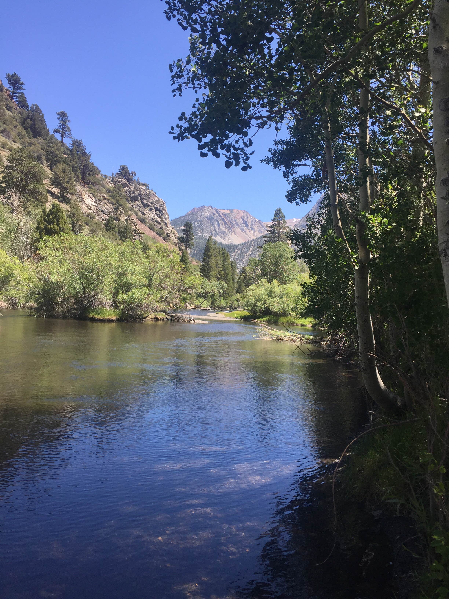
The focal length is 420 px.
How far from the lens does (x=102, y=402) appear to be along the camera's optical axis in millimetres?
15289

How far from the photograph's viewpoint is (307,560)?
622 cm

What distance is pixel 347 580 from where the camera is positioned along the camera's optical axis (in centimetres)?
567

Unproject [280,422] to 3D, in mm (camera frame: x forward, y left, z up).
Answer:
(13977, -1873, -4110)

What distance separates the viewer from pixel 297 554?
6395 mm

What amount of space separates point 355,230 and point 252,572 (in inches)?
270

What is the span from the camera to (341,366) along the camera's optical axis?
25875 mm

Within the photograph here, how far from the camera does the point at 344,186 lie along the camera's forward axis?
682 inches

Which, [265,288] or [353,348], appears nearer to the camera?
[353,348]

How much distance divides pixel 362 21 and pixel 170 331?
38.8m

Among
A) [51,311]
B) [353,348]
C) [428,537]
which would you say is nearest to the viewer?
[428,537]

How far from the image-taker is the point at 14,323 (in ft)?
127

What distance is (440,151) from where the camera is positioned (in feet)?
12.3

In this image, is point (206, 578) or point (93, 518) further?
point (93, 518)

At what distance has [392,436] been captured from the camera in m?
8.20

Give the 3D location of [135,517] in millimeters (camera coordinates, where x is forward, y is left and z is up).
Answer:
(7449, 1581, -3861)

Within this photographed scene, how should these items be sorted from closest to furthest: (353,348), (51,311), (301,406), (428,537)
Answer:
(428,537)
(353,348)
(301,406)
(51,311)

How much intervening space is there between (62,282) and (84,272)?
2.63 meters

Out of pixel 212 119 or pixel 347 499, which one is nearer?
pixel 212 119

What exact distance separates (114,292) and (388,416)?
45970 mm

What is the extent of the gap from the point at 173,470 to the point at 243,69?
8345 millimetres

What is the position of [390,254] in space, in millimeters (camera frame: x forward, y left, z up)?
(7465, -2962, 795)

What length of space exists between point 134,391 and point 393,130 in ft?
44.0
